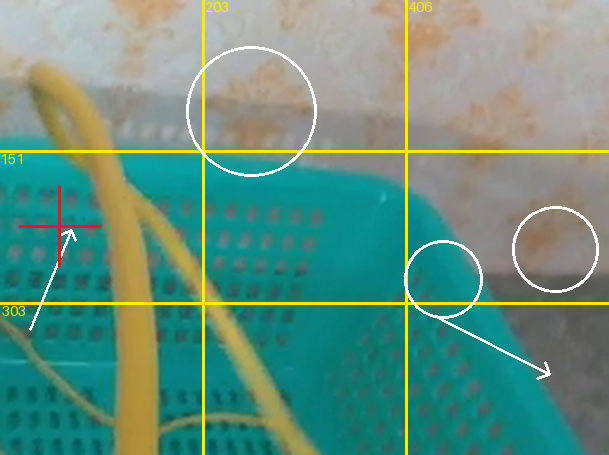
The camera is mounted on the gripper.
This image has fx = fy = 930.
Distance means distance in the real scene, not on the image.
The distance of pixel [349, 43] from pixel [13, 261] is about 7.9 inches.
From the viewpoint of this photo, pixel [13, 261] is 15.7 inches away.
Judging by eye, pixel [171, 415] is 16.8 inches from the camera.
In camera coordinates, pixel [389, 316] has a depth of 17.3 inches.
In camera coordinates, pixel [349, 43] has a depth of 18.9 inches.
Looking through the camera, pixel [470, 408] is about 15.1 inches away.
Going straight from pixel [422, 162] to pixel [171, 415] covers 8.5 inches.
